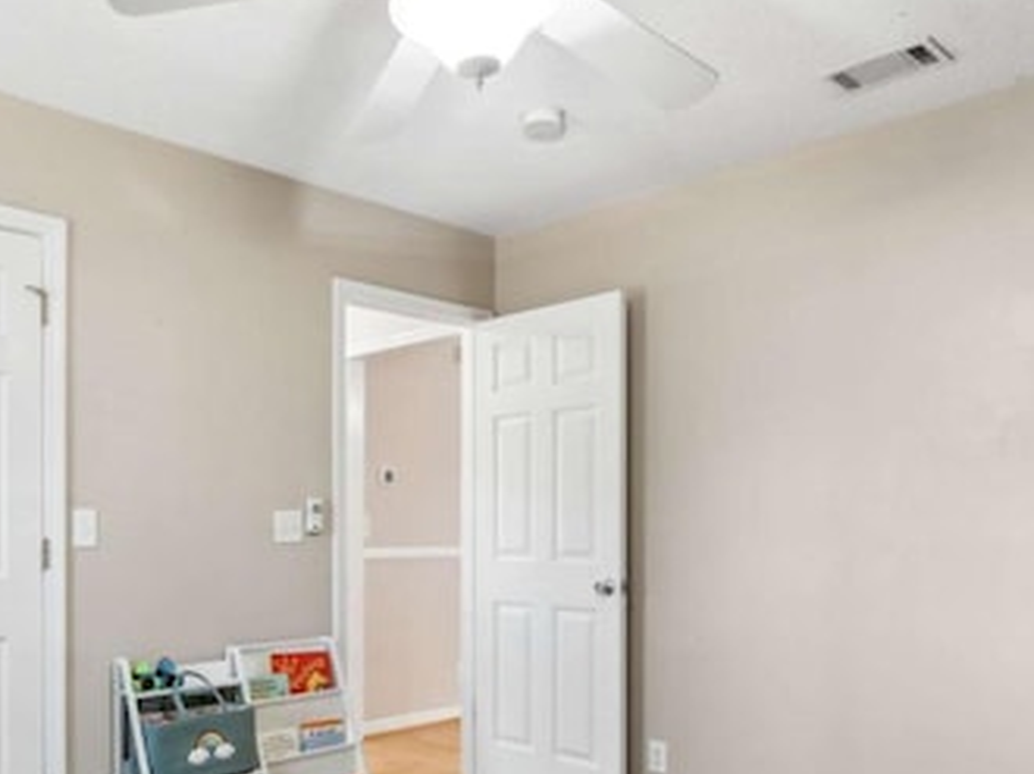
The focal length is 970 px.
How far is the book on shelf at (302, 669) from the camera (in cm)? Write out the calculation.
Edge pixels: (269, 670), (335, 670)
True size ~ 23.4 cm
Size in pixels = 335 - 269 = 66 px
Depth = focal length * true size / size in pixels = 970 * 23.4 / 66 = 343.9 cm
